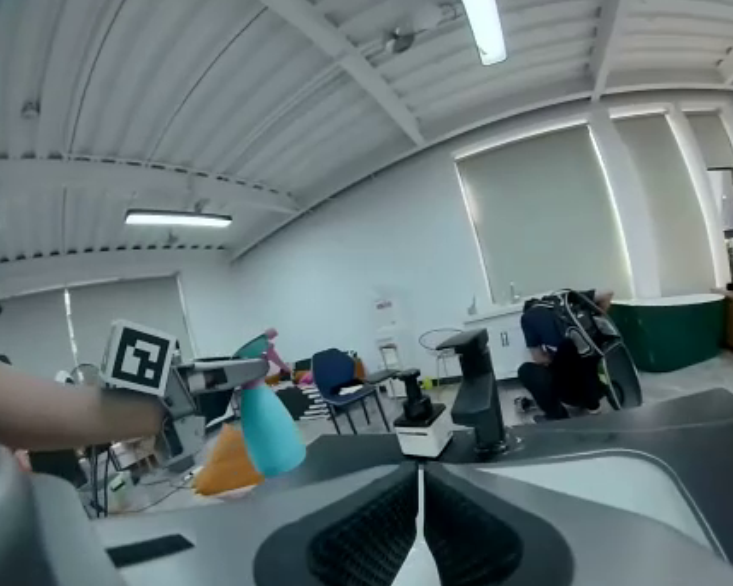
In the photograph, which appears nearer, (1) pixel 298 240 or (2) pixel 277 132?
(2) pixel 277 132

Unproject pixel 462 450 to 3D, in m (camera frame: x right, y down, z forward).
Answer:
(0.151, 0.258, 0.353)

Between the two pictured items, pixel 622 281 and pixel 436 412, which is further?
pixel 622 281

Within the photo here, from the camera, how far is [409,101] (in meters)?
2.31

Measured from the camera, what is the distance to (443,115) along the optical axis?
2548mm

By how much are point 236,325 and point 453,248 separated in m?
3.82

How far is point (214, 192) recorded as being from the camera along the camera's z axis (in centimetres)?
275.9

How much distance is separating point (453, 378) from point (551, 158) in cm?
278.1

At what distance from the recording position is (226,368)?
0.31 m

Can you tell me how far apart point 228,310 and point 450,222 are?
12.678 ft

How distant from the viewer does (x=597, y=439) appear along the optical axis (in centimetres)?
24.2

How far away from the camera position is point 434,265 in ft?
9.64

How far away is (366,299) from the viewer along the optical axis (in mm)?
3408

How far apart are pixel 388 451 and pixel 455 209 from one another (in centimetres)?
285.1

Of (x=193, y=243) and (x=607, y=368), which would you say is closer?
(x=607, y=368)

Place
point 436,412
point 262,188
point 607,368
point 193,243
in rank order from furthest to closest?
point 193,243, point 262,188, point 607,368, point 436,412

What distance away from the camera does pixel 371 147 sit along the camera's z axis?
118.33 inches

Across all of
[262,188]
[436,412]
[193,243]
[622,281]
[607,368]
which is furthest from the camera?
[193,243]

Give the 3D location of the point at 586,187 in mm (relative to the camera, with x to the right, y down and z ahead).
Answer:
(2258, -1251, 2099)

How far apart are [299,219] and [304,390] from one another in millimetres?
2484

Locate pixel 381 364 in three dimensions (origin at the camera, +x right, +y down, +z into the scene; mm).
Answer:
(188, 946, 3319)

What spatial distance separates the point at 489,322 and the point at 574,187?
1.82m

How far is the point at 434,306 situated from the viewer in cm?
293.7
